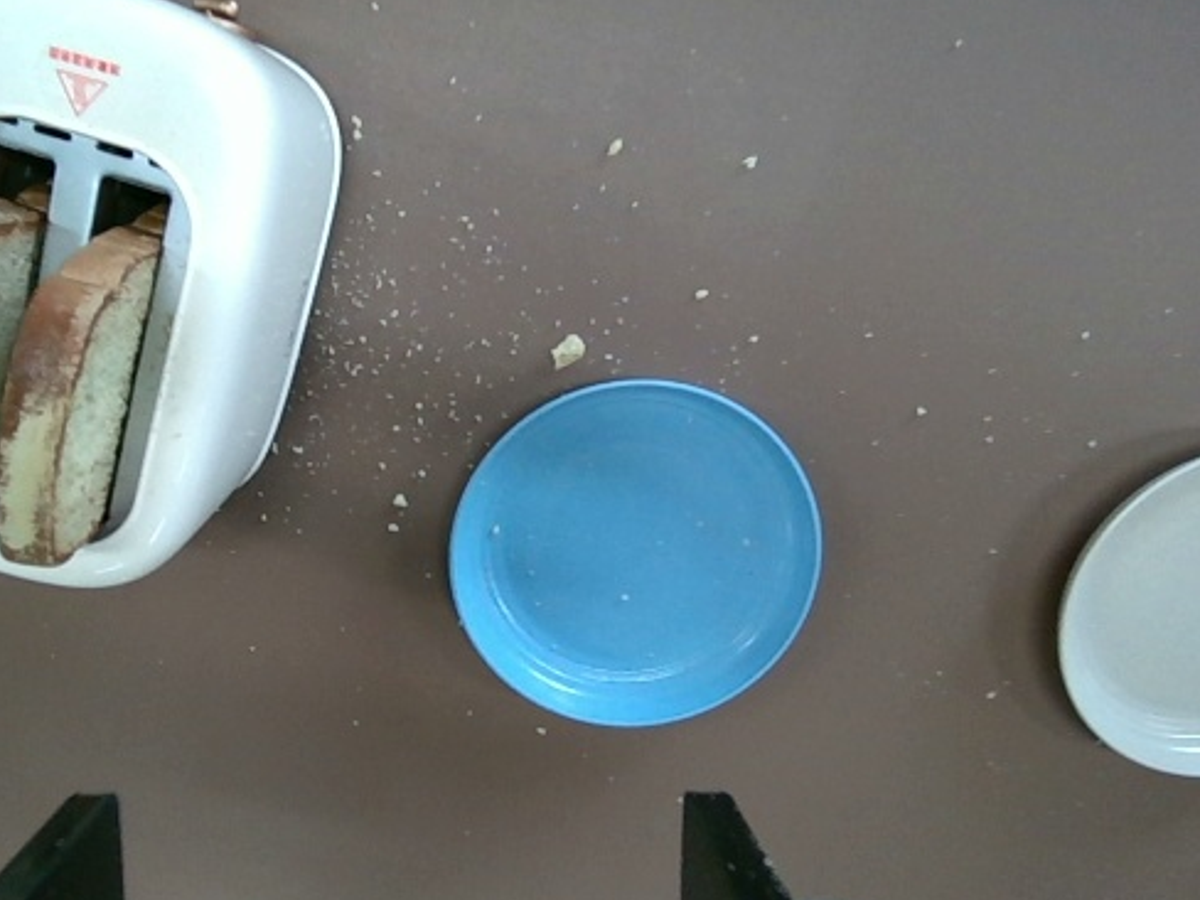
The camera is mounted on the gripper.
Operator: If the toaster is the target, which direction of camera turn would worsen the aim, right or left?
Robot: right
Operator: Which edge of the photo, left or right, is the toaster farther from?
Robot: right
